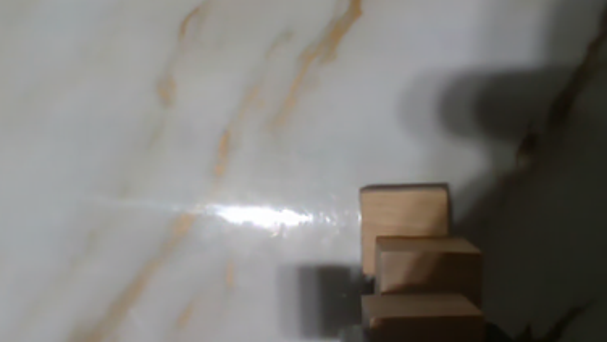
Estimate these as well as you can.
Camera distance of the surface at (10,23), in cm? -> 29.2
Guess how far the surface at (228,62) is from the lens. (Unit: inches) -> 11.3
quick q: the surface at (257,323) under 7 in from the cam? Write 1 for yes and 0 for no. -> 0
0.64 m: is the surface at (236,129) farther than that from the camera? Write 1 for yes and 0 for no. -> 0
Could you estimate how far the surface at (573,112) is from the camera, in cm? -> 27.8
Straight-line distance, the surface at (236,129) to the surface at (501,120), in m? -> 0.102
